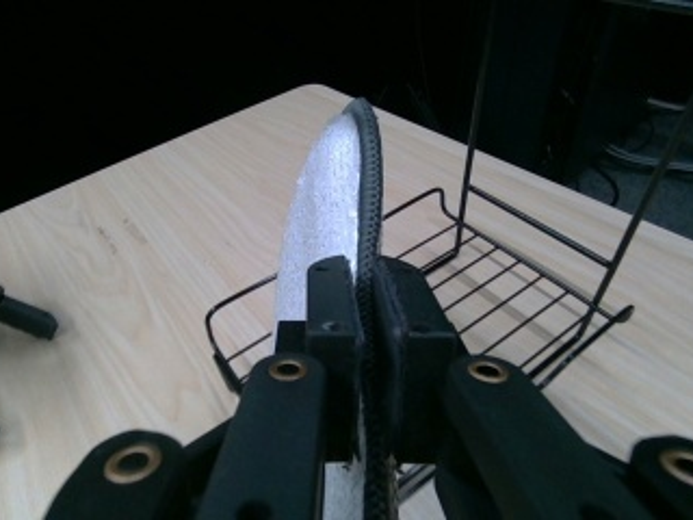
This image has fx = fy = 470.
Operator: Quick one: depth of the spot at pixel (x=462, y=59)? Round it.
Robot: About 138 cm
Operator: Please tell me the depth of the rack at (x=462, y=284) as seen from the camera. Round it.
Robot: About 34 cm
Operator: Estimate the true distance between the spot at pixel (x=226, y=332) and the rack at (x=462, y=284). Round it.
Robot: About 17 cm
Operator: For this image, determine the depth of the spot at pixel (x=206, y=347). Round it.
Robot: About 32 cm
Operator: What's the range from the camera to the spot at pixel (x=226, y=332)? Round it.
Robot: About 33 cm
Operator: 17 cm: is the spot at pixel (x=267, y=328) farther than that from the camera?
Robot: Yep
